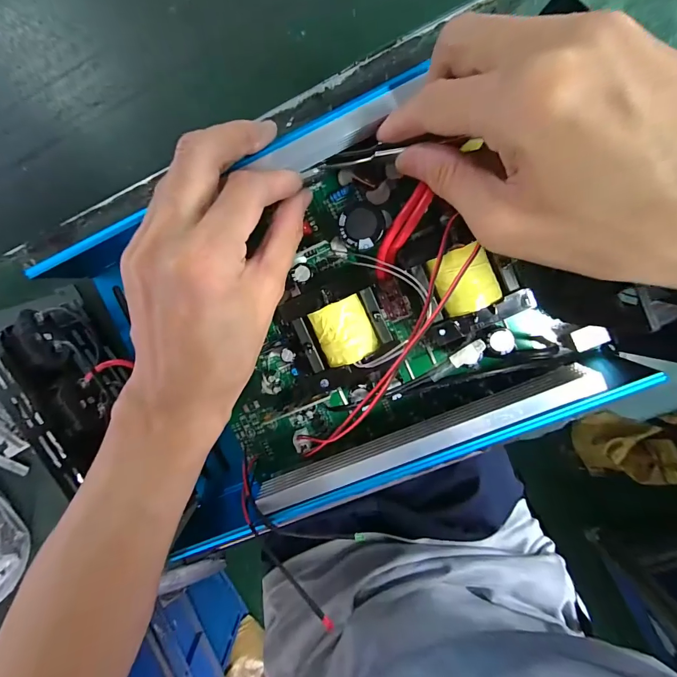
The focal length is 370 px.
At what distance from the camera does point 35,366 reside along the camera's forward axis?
0.714 feet

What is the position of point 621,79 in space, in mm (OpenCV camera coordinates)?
(78, -73, 102)

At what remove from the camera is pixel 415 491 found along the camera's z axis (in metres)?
0.39

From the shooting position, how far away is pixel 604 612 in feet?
3.42

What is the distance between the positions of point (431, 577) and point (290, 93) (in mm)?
432

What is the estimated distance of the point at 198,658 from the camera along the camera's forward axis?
83.8 centimetres

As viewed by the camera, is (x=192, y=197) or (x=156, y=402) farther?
(x=156, y=402)

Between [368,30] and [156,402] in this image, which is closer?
[156,402]

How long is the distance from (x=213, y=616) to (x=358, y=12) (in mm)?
1209

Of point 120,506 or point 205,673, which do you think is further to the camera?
point 205,673

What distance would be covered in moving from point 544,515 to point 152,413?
4.212 feet

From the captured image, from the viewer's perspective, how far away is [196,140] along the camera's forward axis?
0.14 m

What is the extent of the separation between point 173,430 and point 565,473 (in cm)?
121.4

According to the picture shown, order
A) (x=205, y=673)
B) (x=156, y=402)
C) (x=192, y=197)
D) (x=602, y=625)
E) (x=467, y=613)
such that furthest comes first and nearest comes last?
(x=602, y=625) > (x=205, y=673) > (x=467, y=613) > (x=156, y=402) > (x=192, y=197)

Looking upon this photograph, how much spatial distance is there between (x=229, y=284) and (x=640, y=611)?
1.30 metres

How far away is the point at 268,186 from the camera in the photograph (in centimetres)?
15.9

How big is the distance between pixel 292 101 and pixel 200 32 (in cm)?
8.3

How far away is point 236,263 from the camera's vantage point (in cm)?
14.5

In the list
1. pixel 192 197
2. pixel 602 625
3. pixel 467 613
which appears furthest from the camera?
pixel 602 625

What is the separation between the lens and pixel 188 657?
2.653 feet

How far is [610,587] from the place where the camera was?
3.411 feet

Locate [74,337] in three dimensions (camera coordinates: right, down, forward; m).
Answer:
(-0.195, -0.002, 0.254)

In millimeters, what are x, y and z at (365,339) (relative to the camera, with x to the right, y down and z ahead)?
(14, -1, 207)
